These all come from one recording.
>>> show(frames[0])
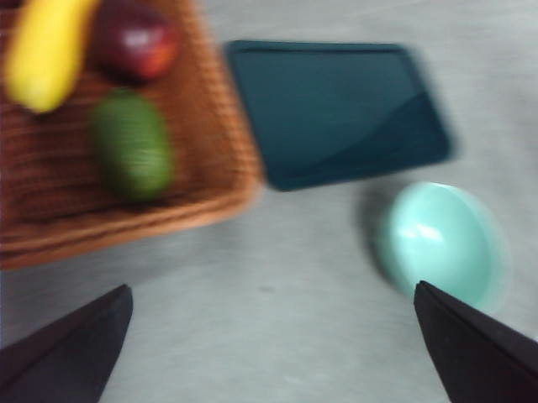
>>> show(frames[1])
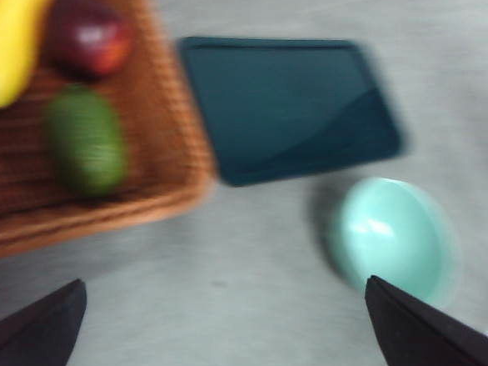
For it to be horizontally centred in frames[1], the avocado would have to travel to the right.
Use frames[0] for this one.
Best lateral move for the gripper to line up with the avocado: left.
